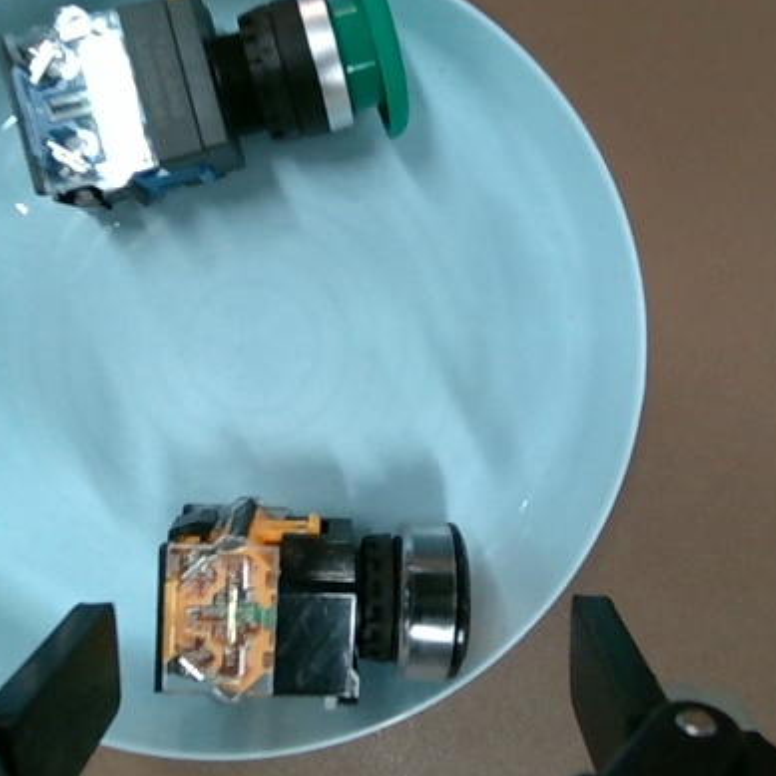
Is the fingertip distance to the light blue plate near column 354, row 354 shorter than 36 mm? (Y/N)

N.

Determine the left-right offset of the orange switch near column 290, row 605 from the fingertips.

Left by 13 mm.

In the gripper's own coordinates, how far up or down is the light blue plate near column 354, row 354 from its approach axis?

Up by 52 mm.

